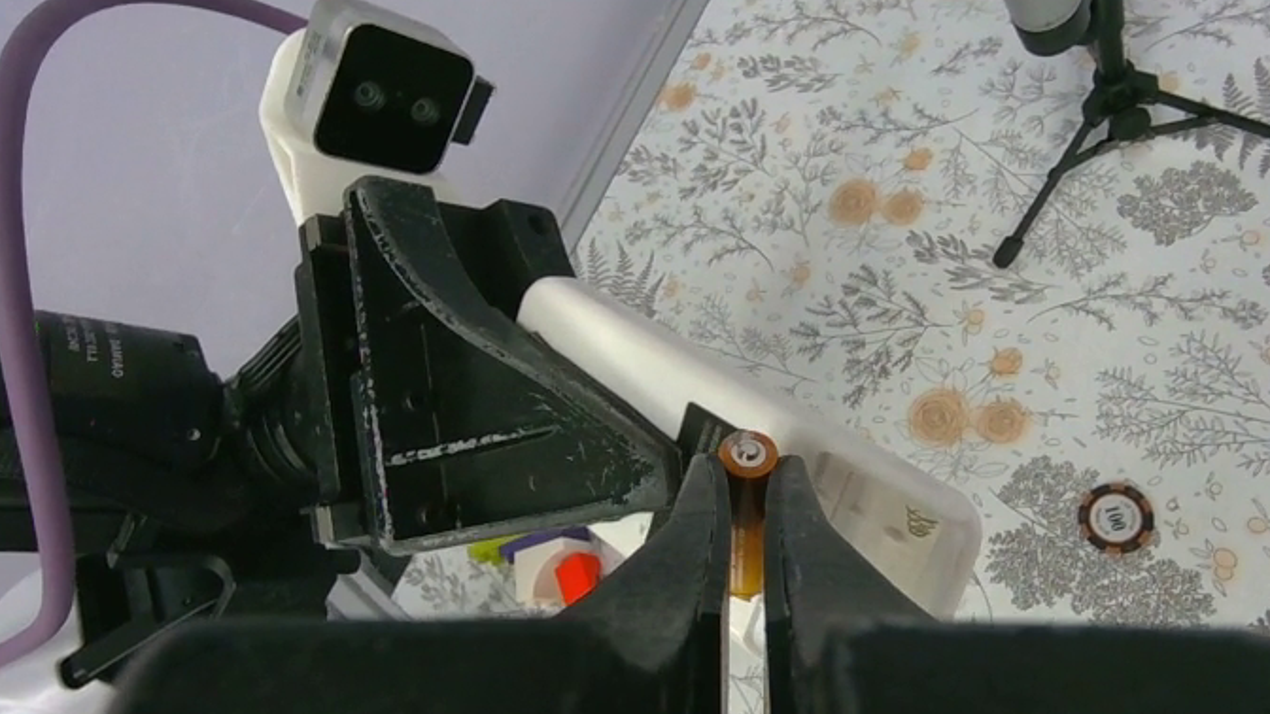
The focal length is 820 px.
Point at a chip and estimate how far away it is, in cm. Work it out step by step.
Location: (1115, 510)
Endpoints: (1080, 518), (1153, 518)
Size in the image = 1153 - 1080 = 73 px
Actual size ≈ 3.9 cm
Distance = focal length · actual size / size in the image = 820 · 3.9 / 73 = 43.8 cm
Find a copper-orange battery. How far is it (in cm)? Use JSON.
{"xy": [749, 454], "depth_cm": 14.1}
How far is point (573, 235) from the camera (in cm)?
74.9
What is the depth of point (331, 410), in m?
0.214
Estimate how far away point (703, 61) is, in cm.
73.6
